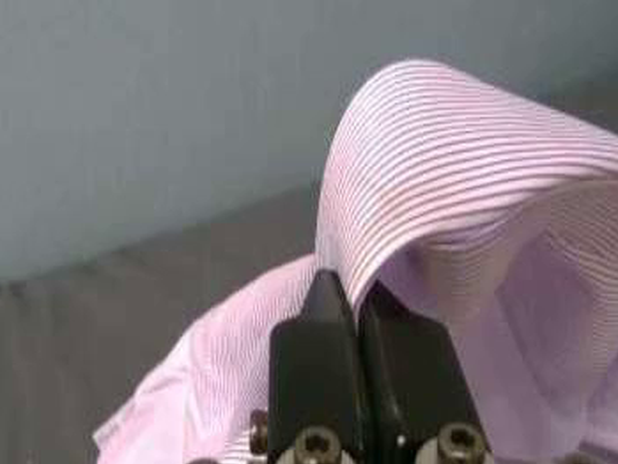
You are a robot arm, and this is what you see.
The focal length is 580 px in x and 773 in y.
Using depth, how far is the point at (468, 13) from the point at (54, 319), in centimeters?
47.4
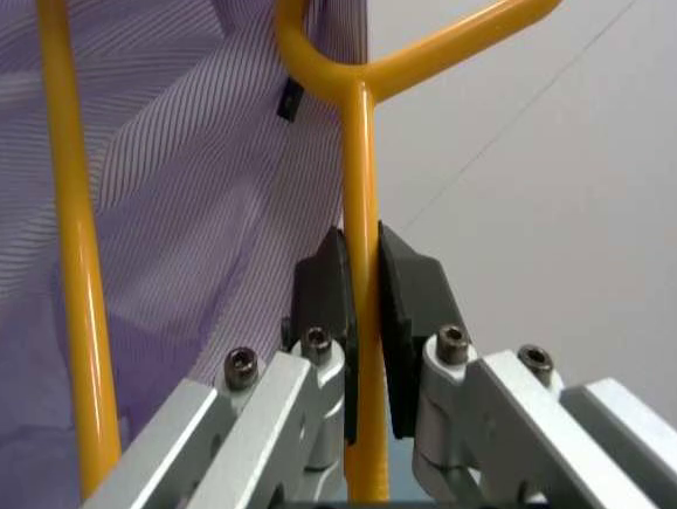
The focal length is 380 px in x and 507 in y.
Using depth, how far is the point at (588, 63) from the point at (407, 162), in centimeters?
31.8
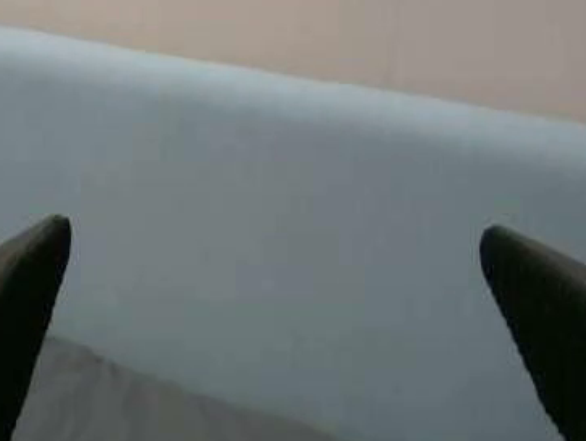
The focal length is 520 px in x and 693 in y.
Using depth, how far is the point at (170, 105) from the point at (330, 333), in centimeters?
34.9
